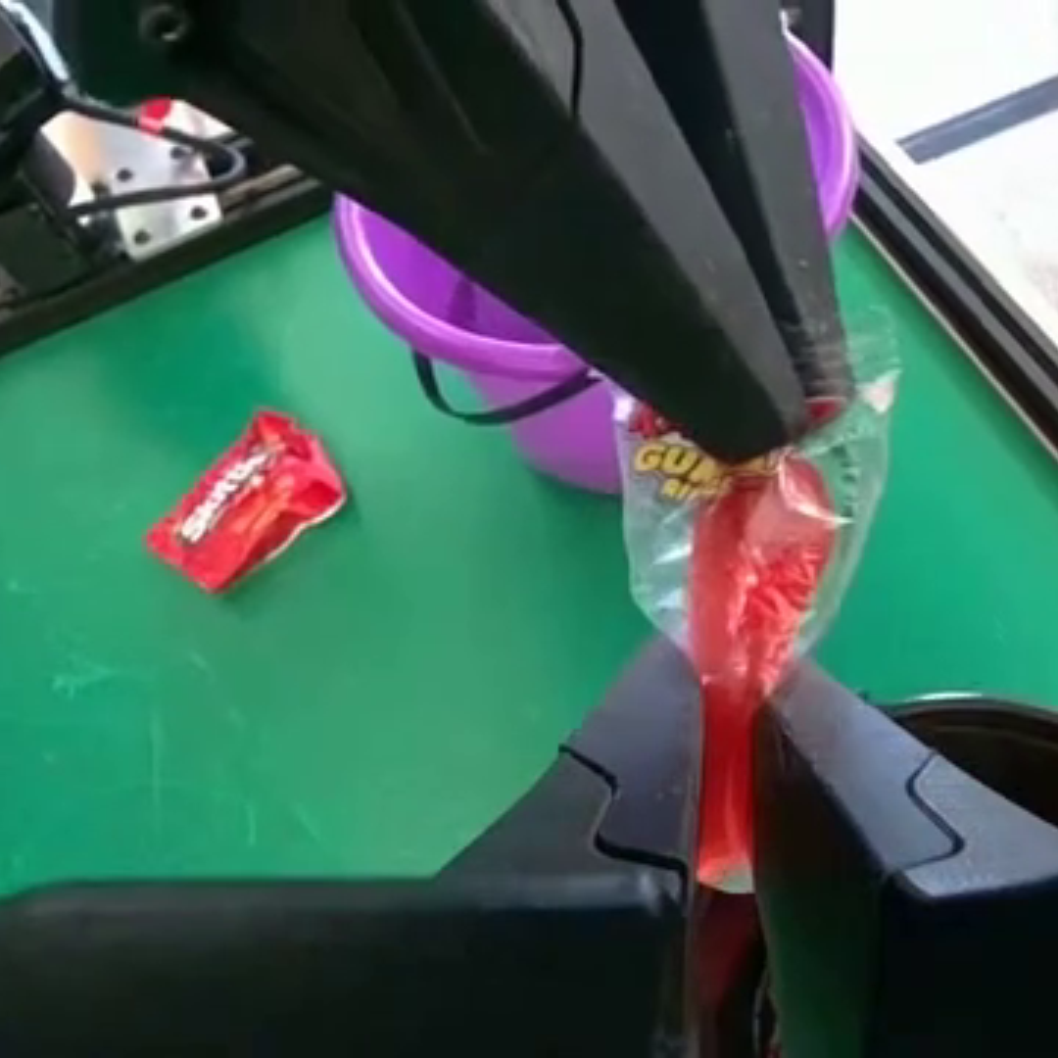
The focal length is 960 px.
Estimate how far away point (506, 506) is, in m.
0.405
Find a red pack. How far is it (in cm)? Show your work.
Pixel: (271, 489)
Endpoints: (191, 577), (316, 441)
Size in pixels = √((316 - 191)² + (577 - 441)²) = 185 px
True size ≈ 7.7 cm
Depth = focal length × true size / size in pixels = 960 × 7.7 / 185 = 40.0 cm
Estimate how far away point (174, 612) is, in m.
0.400
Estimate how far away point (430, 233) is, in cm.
10.0
